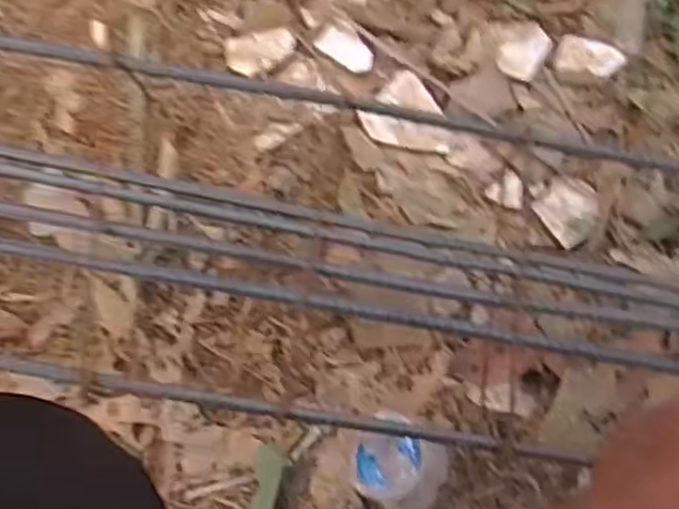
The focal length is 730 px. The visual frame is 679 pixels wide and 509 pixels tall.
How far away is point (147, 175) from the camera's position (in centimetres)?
66.5

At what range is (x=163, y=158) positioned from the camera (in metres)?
0.67

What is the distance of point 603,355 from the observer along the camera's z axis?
63.4 centimetres

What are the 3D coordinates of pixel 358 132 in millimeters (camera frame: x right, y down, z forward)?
(19, -112, 689)

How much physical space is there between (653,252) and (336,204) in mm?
301

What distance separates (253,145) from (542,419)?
36.3 cm

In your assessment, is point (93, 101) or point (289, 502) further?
point (93, 101)

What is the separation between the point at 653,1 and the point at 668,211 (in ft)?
0.68

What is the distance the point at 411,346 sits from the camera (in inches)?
25.58

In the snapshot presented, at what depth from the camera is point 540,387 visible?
0.64 metres

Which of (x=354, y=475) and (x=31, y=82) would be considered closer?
(x=354, y=475)

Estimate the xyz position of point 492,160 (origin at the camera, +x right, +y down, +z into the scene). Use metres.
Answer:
(0.147, -0.087, 0.696)

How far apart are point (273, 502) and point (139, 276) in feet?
0.76

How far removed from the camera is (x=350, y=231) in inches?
26.61

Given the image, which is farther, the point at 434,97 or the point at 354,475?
the point at 434,97

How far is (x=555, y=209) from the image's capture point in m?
0.68

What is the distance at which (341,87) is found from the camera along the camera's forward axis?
69.7 centimetres

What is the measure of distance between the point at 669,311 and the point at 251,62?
0.45m

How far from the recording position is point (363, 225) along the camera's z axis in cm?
67.8

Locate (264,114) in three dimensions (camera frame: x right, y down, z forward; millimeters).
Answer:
(-69, -129, 701)

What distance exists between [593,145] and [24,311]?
0.55 metres
